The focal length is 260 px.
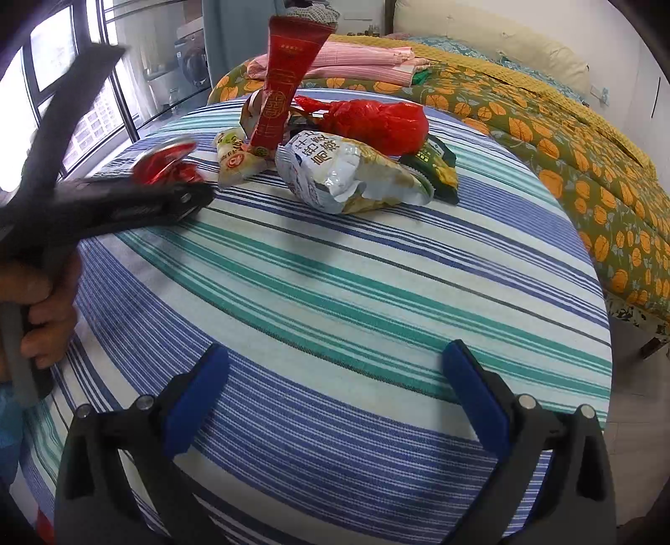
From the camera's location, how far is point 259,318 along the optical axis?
0.400 feet

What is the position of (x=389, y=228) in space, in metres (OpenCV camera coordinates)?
(0.034, -0.030, 0.156)

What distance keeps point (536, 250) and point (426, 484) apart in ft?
0.55

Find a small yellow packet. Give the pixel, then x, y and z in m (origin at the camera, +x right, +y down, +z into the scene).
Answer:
[235, 157], at (-0.081, -0.097, 0.182)

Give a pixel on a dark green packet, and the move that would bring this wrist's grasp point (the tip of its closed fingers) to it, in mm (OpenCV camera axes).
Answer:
(435, 167), offset (71, -114, 32)

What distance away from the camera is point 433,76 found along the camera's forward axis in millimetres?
439

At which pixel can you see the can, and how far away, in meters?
(166,166), 0.141 meters

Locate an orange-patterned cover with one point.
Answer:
(565, 138)

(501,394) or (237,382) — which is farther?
(237,382)

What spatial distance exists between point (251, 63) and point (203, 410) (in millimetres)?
613

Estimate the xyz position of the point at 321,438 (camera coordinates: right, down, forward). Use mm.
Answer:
(-5, 65, 89)

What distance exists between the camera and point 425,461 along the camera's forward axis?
81 mm

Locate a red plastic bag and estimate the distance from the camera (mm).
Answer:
[372,119], 148 mm

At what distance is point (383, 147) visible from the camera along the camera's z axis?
0.509ft

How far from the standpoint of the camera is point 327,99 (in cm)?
31.9

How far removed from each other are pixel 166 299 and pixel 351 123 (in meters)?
0.17

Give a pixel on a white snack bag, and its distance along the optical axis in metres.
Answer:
(344,176), 0.121 metres

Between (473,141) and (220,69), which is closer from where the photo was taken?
(473,141)

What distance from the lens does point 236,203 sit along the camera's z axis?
175 mm

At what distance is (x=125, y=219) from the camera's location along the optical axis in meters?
0.09

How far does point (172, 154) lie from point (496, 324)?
233mm

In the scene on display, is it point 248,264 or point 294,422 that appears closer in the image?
point 294,422

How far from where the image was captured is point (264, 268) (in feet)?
0.46
